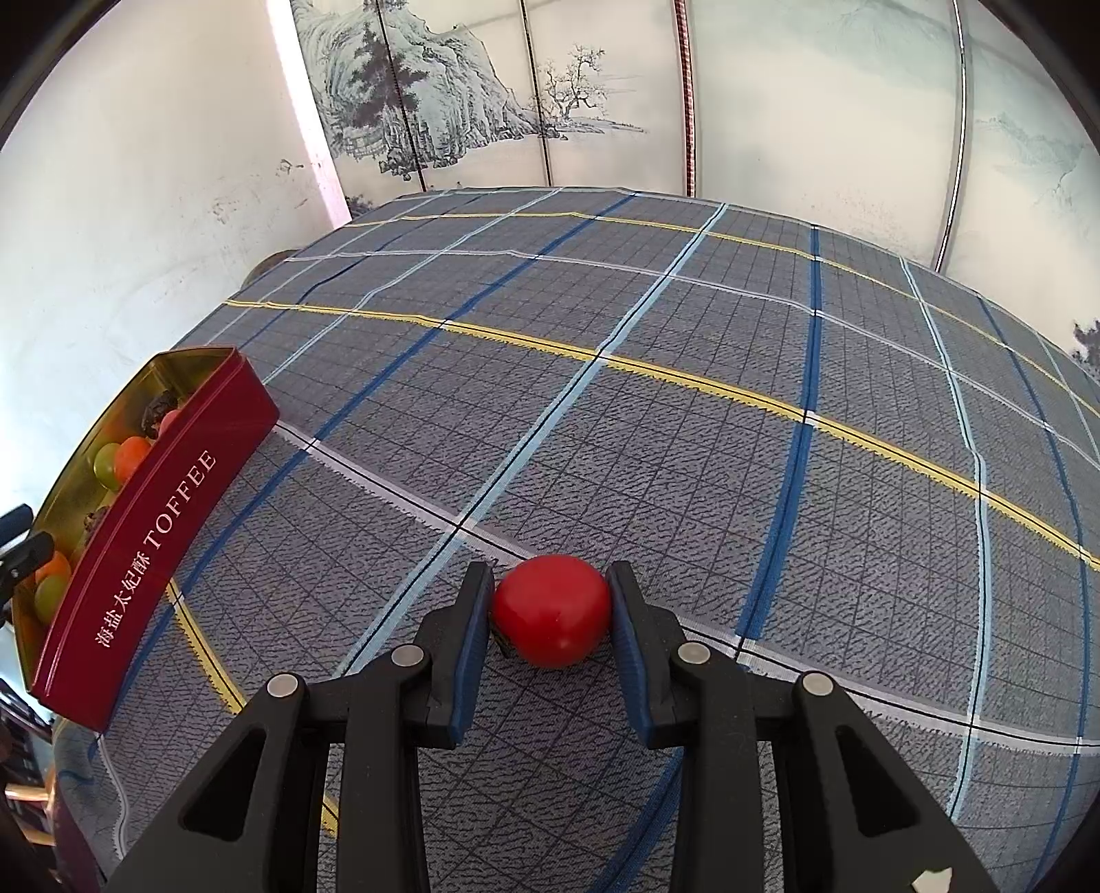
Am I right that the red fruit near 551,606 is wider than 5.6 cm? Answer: No
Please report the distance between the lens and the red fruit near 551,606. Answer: I'd estimate 10.2 cm.
